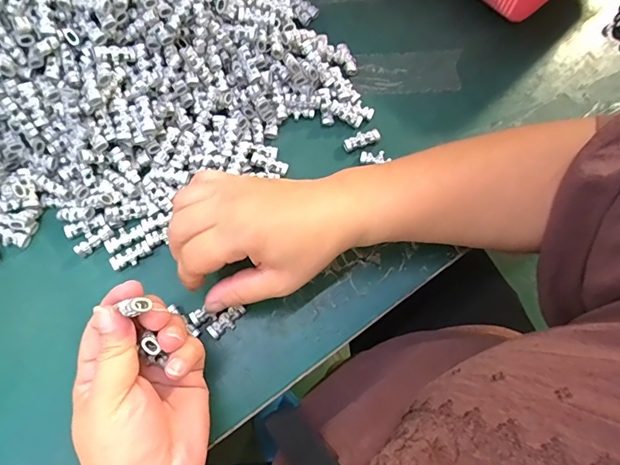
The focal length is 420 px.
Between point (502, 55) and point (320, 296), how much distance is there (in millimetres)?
288

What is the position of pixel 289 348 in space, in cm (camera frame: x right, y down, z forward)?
(-1.5, 8.3, 30.4)

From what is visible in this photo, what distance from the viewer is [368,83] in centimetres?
38.0

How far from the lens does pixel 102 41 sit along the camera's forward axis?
29.9 cm

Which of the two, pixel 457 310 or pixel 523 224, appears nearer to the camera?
pixel 523 224

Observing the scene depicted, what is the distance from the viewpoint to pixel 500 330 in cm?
43.8

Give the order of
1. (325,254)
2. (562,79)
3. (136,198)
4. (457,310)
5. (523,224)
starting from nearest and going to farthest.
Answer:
1. (325,254)
2. (523,224)
3. (136,198)
4. (562,79)
5. (457,310)

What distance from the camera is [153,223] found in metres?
0.32

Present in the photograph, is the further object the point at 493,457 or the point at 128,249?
the point at 128,249

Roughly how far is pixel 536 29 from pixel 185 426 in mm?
445

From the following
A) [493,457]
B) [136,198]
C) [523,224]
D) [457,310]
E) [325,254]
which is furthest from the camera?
[457,310]

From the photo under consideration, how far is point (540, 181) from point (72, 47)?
343 millimetres

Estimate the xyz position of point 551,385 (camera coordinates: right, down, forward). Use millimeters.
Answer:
(114, 72, 208)

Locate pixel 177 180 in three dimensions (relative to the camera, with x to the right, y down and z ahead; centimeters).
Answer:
(-10.3, -4.0, 32.4)

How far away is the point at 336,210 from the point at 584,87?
11.27 inches

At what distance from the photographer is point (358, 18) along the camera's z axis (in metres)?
0.40

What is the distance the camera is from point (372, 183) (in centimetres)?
27.8

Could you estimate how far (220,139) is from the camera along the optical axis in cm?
33.6

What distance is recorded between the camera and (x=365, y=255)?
0.33m

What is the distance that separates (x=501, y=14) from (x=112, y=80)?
35.0 cm

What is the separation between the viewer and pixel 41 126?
11.95 inches

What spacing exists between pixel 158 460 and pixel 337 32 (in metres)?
0.37
